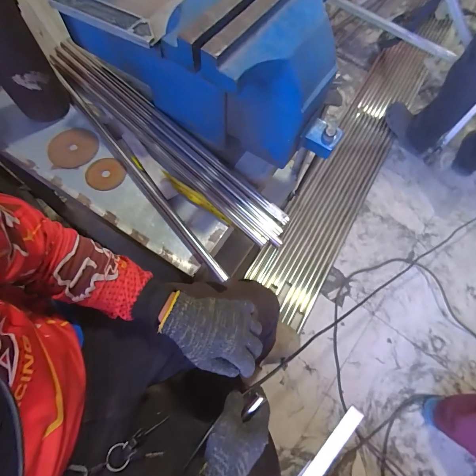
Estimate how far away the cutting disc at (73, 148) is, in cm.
57.9
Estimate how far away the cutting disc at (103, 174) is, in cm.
55.8
